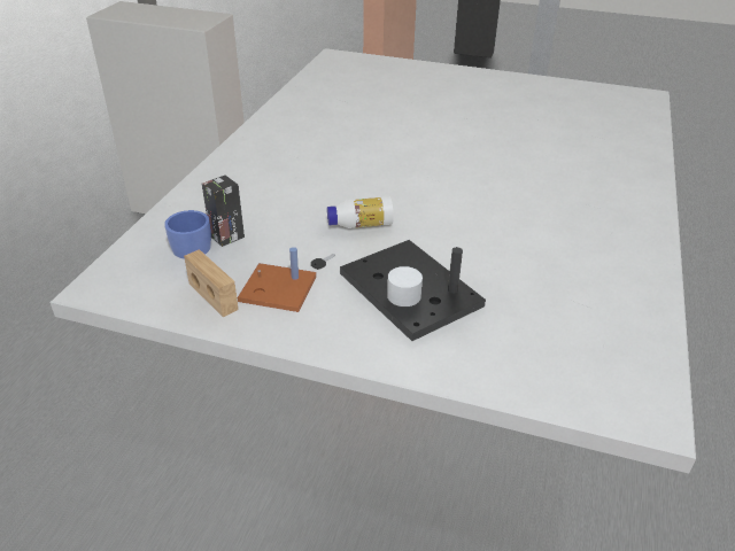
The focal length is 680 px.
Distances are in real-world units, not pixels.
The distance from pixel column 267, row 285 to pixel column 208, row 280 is 8.9 cm.
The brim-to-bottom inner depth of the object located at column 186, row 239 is 4.4 cm.
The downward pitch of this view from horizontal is 38 degrees.
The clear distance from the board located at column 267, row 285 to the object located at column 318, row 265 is 1.7 cm.
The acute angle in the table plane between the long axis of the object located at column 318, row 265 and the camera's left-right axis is 44 degrees.
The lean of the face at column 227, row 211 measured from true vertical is 0 degrees.
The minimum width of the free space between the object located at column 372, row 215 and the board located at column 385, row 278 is 5.2 cm.
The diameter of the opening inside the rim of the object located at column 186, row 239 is 5.6 cm.
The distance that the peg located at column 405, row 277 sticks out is 3.3 cm.
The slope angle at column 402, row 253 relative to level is 0 degrees.
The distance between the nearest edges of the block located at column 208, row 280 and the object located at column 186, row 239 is 4.8 cm.
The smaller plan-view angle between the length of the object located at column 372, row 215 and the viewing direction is 79 degrees.
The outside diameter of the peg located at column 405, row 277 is 4.6 cm.
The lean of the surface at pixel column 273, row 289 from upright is 90 degrees.
